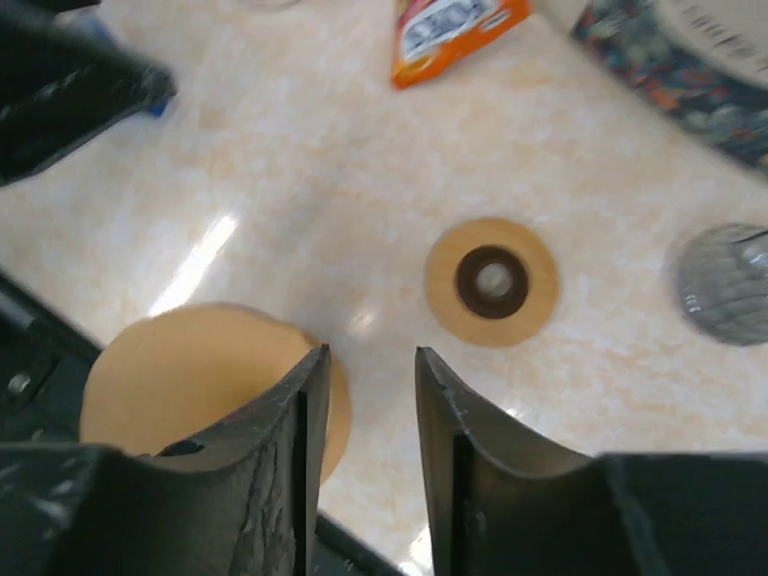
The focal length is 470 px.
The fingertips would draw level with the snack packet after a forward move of 36.1 centimetres.
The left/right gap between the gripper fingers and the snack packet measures 5.3 centimetres to the right.
